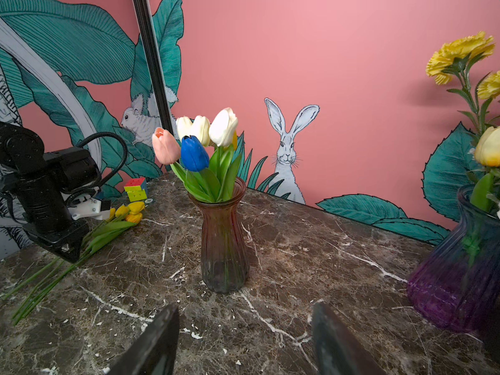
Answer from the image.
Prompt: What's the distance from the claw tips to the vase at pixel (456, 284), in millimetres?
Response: approx 426 millimetres

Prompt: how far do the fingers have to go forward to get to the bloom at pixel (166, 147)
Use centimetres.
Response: Roughly 20.4 centimetres ahead of the tips.

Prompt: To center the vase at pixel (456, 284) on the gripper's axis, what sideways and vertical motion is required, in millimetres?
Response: Move the gripper 339 millimetres to the right and 185 millimetres down.

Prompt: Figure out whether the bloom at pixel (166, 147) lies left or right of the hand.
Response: Left!

